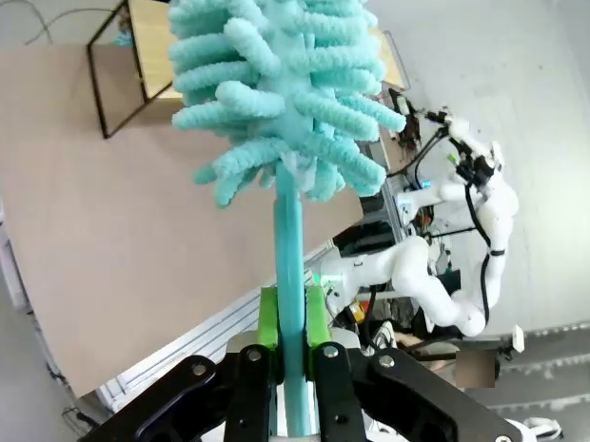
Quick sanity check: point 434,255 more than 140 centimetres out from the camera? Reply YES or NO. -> YES
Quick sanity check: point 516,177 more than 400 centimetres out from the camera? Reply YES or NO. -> NO
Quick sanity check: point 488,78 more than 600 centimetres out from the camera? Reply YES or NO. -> NO
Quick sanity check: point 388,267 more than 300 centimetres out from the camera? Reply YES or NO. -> NO
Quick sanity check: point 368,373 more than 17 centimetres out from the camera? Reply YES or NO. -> NO
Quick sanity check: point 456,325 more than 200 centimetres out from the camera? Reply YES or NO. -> NO
